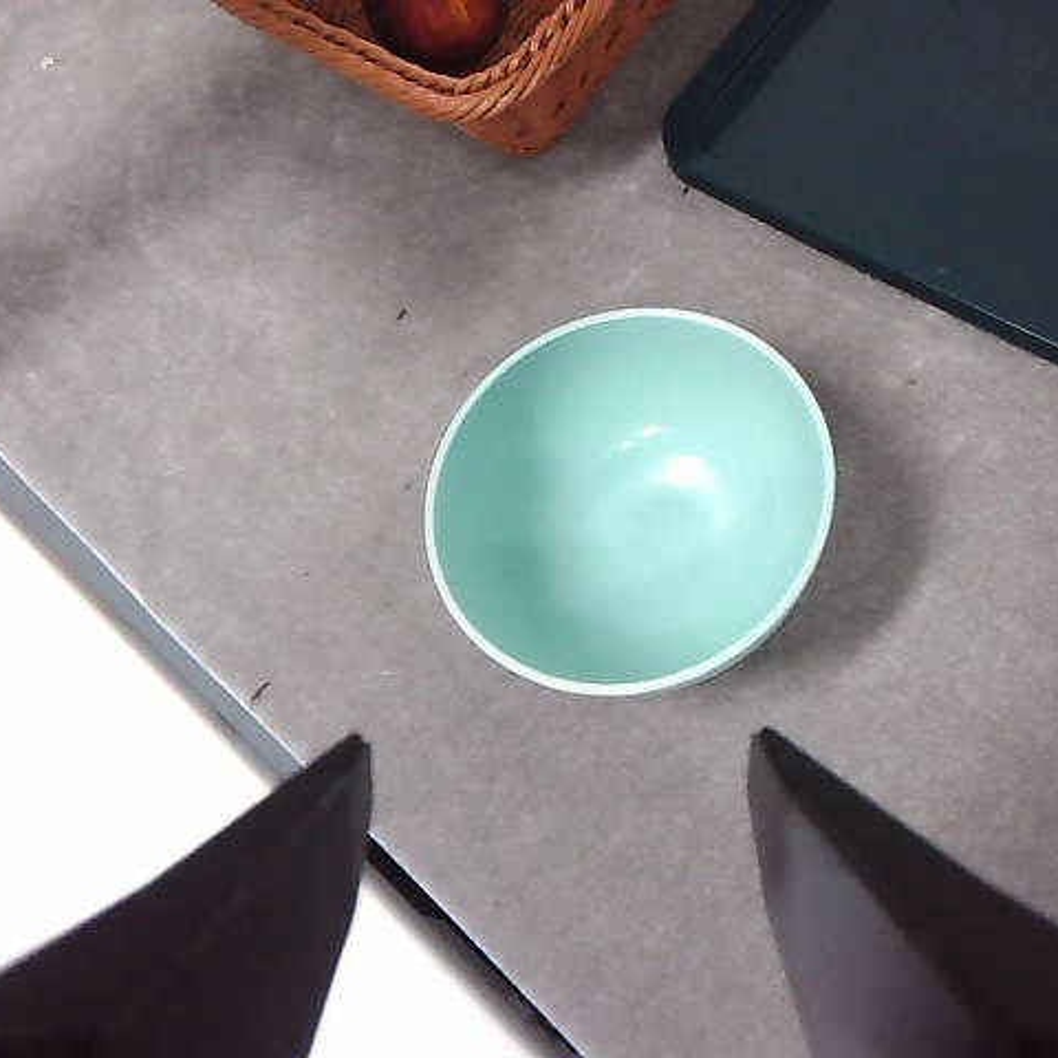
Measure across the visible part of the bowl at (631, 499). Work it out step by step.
Real size ≈ 12.0 cm
Edges: (424, 503), (836, 503)
Apparent size = 836 - 424 = 412 px
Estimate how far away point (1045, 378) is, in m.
0.316
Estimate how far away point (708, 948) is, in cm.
28.5
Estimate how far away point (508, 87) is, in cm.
34.8
